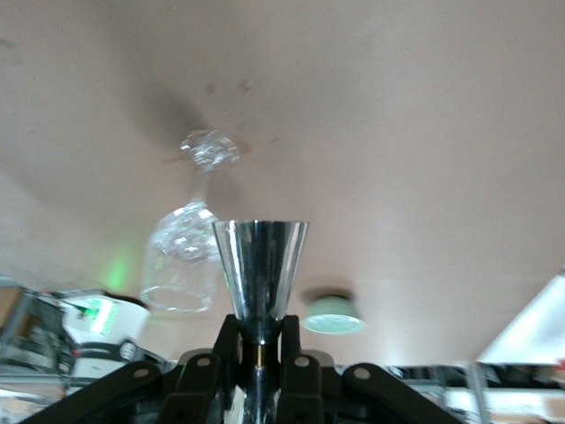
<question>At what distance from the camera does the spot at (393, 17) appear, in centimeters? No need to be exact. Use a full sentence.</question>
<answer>The estimated depth of the spot at (393, 17) from the camera is 30 centimeters.</answer>
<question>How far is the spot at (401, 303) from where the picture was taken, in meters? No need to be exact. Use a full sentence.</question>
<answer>From where the picture was taken, the spot at (401, 303) is about 0.82 meters away.</answer>
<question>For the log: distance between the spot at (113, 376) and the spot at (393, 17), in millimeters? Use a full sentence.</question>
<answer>In the real scene, the spot at (113, 376) and the spot at (393, 17) are separated by 322 millimeters, point to point.</answer>
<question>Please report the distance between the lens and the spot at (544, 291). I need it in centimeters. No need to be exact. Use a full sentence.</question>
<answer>The camera sees the spot at (544, 291) at a depth of 72 centimeters.</answer>
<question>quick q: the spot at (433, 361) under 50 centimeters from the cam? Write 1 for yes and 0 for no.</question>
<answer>0</answer>
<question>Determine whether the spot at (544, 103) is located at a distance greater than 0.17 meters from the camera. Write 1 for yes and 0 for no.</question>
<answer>1</answer>
